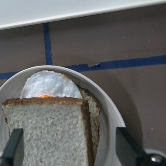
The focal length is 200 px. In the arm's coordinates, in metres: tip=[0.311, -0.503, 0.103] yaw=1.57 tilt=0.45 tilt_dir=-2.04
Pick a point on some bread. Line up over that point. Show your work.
Bread: pixel (49, 128)
Where the gripper would land: (87, 123)
Gap right in the picture ≈ -0.045 m
Gap up in the picture ≈ -0.008 m
Picture right, in the arm's axes = (cos(yaw), sin(yaw)) = (cos(1.57), sin(1.57)) = (0.001, 1.000)
Picture up, in the arm's axes = (-sin(yaw), cos(yaw)) = (-1.000, 0.001)
Move = gap right × picture right + gap up × picture up = -0.045 × (0.001, 1.000) + (-0.008) × (-1.000, 0.001) = (0.008, -0.045) m
Goal = tip + move = (0.311, -0.503) + (0.008, -0.045) = (0.319, -0.548) m
Length of the move = √(0.008² + (-0.045)²) = 0.046 m
Lined up before moving (within 0.02 m)? 0.046 ≥ 0.02, so no
